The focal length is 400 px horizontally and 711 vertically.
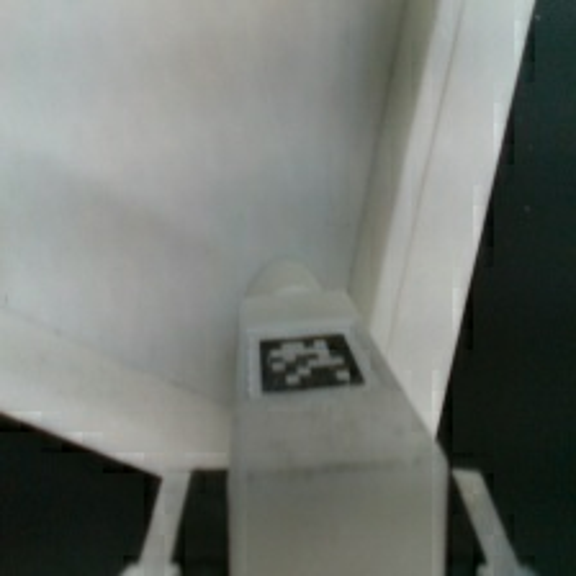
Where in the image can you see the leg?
(315,425)

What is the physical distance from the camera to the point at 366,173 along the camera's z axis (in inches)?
5.67

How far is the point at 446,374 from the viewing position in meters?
0.126

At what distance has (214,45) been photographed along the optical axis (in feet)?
0.433

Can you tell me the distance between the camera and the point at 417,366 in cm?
12.5

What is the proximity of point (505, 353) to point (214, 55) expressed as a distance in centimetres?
12.7

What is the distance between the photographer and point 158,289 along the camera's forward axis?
0.139 metres

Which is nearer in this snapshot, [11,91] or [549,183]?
[11,91]

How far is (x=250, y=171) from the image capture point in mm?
138

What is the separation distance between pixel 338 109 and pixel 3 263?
113 mm

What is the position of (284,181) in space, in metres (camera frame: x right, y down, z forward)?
(-0.003, -0.020, 0.140)

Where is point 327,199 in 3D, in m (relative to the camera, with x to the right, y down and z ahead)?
(0.013, -0.017, 0.143)

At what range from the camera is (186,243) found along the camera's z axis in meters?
0.138

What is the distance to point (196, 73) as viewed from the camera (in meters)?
0.132

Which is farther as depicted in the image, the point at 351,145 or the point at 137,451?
the point at 351,145

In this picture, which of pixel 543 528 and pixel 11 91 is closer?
pixel 11 91

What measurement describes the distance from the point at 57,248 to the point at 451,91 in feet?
0.413

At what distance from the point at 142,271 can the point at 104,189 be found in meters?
0.019
